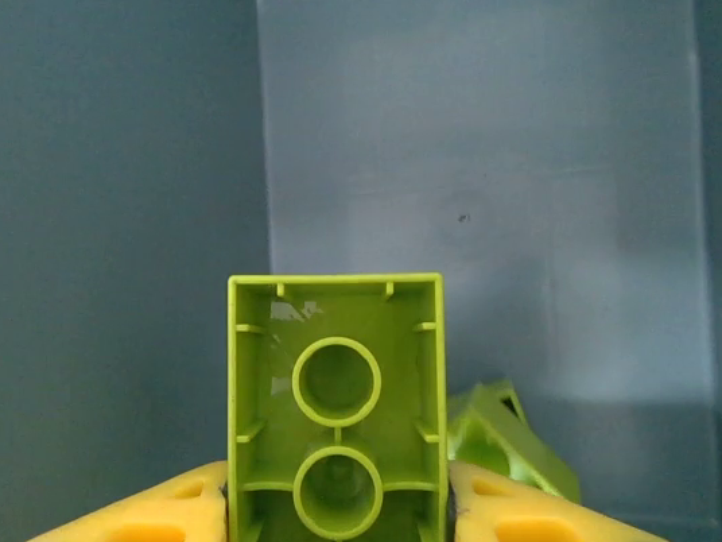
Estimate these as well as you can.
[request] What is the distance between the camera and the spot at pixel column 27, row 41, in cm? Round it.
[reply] 9 centimetres
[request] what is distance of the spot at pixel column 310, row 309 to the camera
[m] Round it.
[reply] 0.08 metres
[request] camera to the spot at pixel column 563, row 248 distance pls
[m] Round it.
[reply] 0.16 metres
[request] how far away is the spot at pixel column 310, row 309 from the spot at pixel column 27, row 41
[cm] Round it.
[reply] 7 centimetres
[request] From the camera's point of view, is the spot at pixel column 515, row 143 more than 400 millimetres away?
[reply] No
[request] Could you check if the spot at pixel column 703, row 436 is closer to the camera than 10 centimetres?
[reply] No
